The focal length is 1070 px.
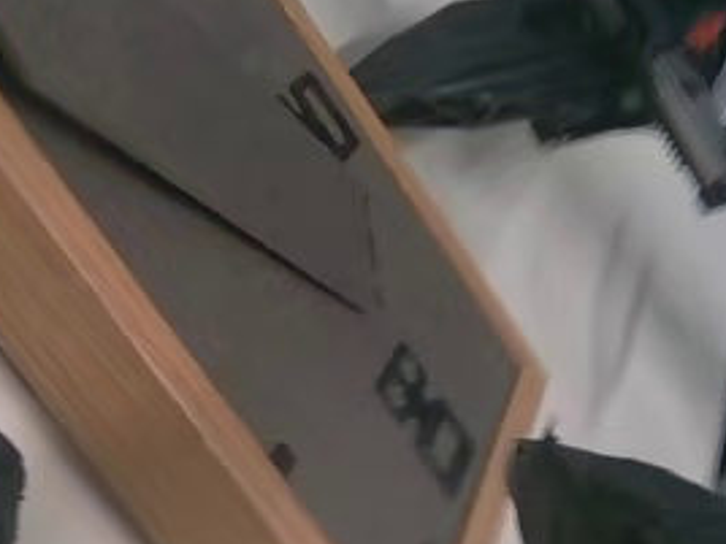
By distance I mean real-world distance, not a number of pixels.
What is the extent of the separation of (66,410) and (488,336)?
12.9cm

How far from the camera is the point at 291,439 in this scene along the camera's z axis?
171mm

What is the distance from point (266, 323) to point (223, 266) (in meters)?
0.012

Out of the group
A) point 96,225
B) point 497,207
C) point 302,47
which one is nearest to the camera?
point 96,225

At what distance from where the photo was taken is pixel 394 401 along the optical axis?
20.9 centimetres

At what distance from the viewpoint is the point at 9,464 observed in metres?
0.096

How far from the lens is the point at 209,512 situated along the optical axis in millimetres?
157

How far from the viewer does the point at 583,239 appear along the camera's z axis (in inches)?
15.84

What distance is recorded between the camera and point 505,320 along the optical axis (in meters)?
0.274

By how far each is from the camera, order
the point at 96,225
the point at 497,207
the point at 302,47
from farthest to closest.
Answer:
the point at 497,207, the point at 302,47, the point at 96,225

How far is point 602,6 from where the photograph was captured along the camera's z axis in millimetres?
303

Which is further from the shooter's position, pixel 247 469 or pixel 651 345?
pixel 651 345

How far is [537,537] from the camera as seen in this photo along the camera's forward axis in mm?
99

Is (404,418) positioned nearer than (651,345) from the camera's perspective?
Yes

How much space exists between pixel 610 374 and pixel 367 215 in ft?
0.567

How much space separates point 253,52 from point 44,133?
7.8 cm

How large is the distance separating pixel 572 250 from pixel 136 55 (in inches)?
9.30

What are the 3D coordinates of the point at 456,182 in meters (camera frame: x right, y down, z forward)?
(0.027, -0.026, 0.336)

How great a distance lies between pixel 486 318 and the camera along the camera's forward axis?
264 millimetres

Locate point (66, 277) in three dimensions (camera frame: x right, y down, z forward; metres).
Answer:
(-0.041, 0.001, 0.146)

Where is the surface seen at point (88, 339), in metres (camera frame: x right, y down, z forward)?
(-0.039, 0.010, 0.149)

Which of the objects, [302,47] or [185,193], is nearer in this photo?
[185,193]

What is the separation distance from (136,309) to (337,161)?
0.090 meters
